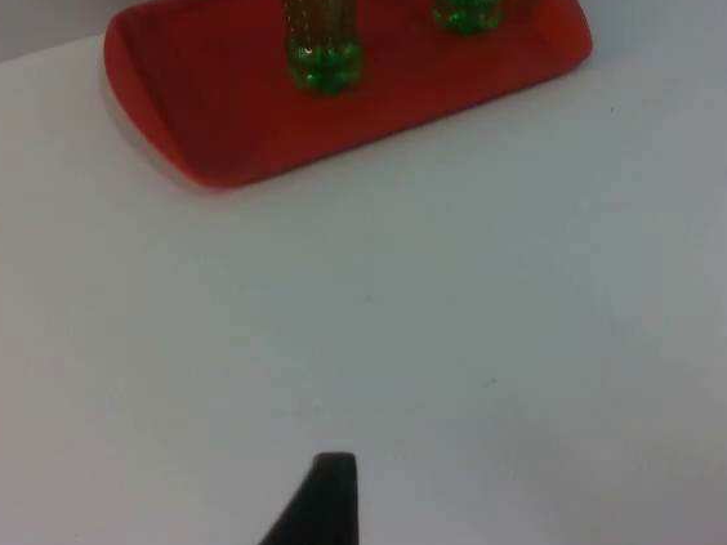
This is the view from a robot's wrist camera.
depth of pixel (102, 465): 43.8 cm
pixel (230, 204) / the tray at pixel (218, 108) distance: 10.5 cm
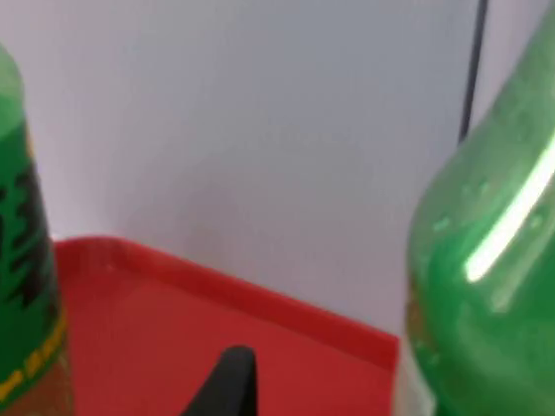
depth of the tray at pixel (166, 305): 32.8 cm
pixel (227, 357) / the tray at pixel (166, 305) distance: 22.7 cm
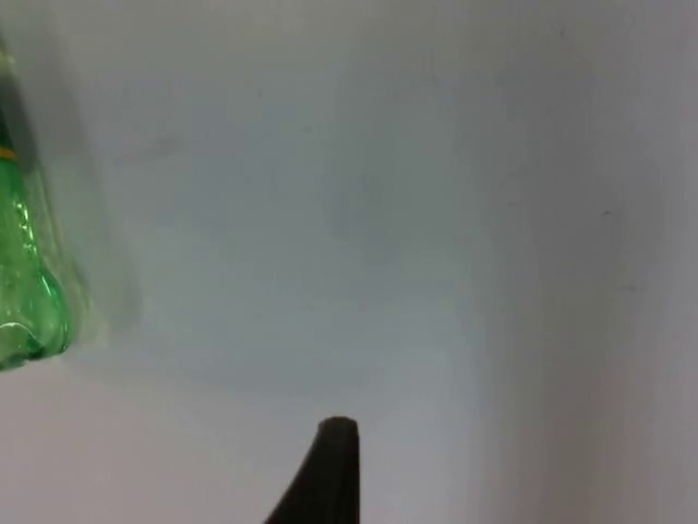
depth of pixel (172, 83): 34.5 cm
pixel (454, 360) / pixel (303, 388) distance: 7.8 cm
